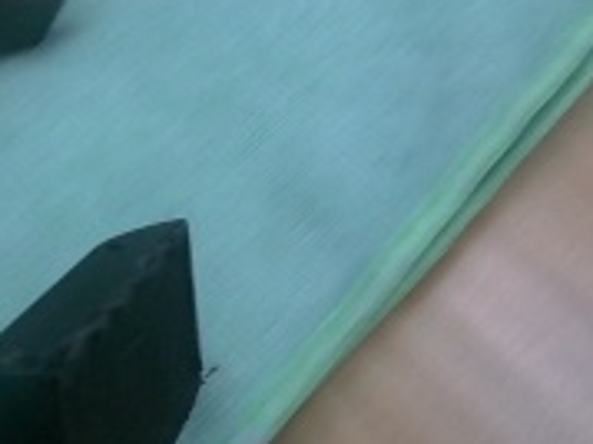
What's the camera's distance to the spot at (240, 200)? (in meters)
0.142 meters
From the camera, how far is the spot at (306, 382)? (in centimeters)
12.5 centimeters
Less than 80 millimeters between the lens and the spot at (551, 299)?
No
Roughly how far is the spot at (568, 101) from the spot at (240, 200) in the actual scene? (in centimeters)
6.7 centimeters
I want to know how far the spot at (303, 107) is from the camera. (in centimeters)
14.7 centimeters
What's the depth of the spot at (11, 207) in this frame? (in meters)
0.155 meters
